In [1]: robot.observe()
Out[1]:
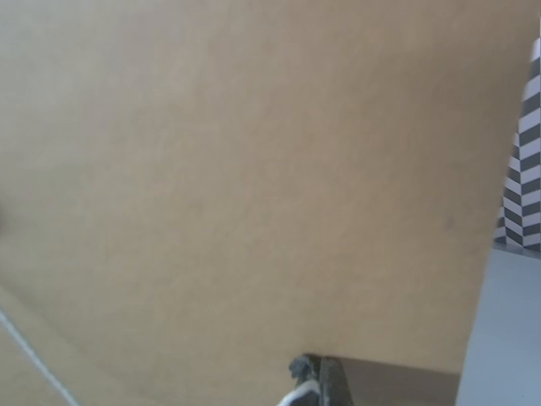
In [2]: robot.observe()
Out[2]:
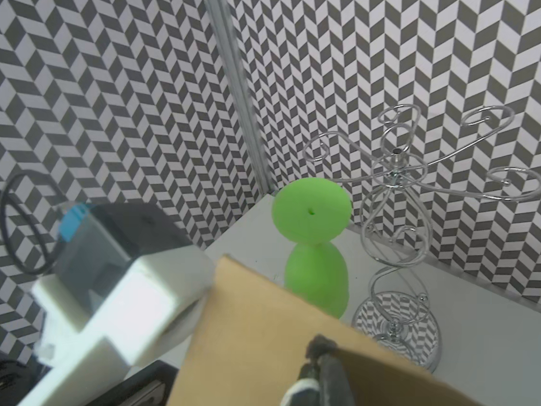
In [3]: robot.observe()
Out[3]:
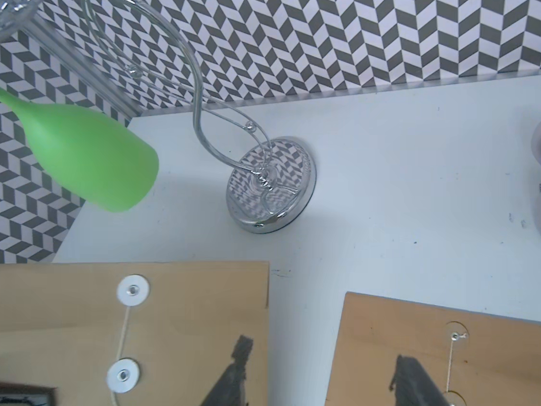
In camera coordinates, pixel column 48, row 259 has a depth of 27.4 inches.
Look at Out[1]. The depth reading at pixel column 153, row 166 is 3.0 inches.
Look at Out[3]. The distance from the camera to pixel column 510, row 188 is 13.2 inches.
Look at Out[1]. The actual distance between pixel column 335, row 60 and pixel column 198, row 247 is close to 2.1 inches.
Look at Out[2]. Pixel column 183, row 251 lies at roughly 4.8 inches from the camera.
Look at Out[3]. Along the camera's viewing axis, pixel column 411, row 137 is 16.5 inches out.
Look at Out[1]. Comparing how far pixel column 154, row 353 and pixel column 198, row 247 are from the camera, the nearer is pixel column 198, row 247.
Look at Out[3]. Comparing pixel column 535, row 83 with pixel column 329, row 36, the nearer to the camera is pixel column 535, row 83.
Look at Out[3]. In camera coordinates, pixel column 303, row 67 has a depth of 20.9 inches.
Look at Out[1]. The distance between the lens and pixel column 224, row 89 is 2.5 inches.
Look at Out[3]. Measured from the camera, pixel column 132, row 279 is 10.8 inches away.
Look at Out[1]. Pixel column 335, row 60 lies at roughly 2.2 inches from the camera.
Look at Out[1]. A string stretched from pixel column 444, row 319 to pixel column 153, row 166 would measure 3.0 inches.
